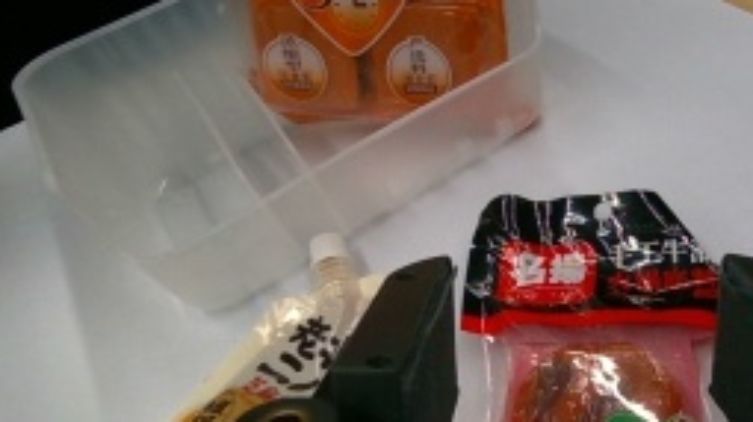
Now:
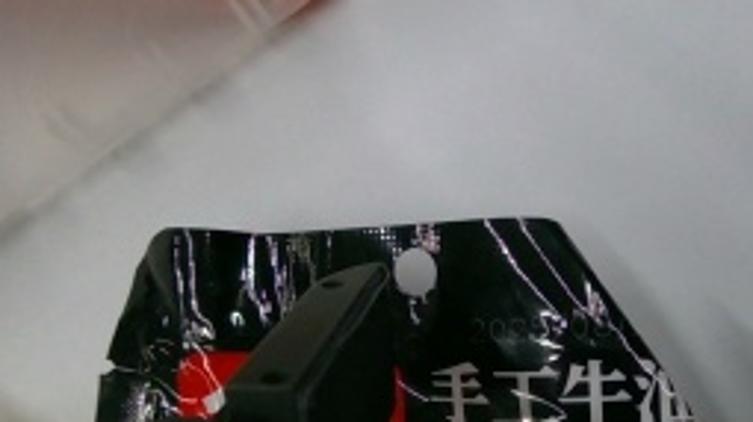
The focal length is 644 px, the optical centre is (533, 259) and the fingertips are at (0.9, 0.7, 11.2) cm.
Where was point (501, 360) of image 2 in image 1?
[637, 238]
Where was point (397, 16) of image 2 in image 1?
[567, 134]
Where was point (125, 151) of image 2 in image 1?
[435, 187]
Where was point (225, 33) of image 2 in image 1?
[489, 141]
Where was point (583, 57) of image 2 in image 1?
[657, 150]
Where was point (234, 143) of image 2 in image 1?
[491, 184]
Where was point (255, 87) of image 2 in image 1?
[498, 161]
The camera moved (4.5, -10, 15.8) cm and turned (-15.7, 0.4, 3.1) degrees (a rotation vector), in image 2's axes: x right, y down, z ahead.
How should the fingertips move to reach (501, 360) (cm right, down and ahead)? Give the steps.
In image 1: (637, 238)
Lens distortion: small
With the camera's turn undone = (637, 238) rotated by (15.7, -0.4, -3.1) degrees = (631, 49)
Shift in y = 49 − 360 = -311 px
Pixels from centre = 49 − 259 = -210 px
Depth = (focal length × move down − pixels from centre × move ahead) ÷ shift = (644 × (-10) − (-210) × 15.8) ÷ (-311) = (-6440 − (-3318)) ÷ (-311) = -3122 ÷ (-311) = 10.0 cm
Right of the camera = (x − centre x) × depth ÷ focal length = (501 − 533) × 10.0 ÷ 644 = -0.5 cm
Down from the camera = (y − centre y) × depth ÷ focal length = (360 − 259) × 10.0 ÷ 644 = 1.6 cm
From the fingertips = (right, down, depth) − fingertips = (-0.5, 1.6, 10.0) − (0.9, 0.7, 11.2) = (-1.4, 0.9, -1.2) cm
Between the fingers? yes
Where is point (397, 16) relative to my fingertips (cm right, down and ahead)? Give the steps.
In image 1: (567, 134)
Lens distortion: small
With the camera's turn undone = (567, 134) rotated by (15.7, -0.4, -3.1) degrees = (553, -66)
Shift in x = 553 − 397 = 156 px
Pixels from centre = 553 − 533 = 20 px
Depth = (focal length × move right − pixels from centre × move ahead) ÷ shift = (644 × 4.5 − 20 × 15.8) ÷ 156 = (2898 − 316) ÷ 156 = 2582 ÷ 156 = 16.6 cm
Right of the camera = (x − centre x) × depth ÷ focal length = (397 − 533) × 16.6 ÷ 644 = -3.5 cm
Down from the camera = (y − centre y) × depth ÷ focal length = (16 − 259) × 16.6 ÷ 644 = -6.3 cm
From the fingertips = (right, down, depth) − fingertips = (-3.5, -6.3, 16.6) − (0.9, 0.7, 11.2) = (-4.4, -7.0, 5.4) cm
Between the fingers? no
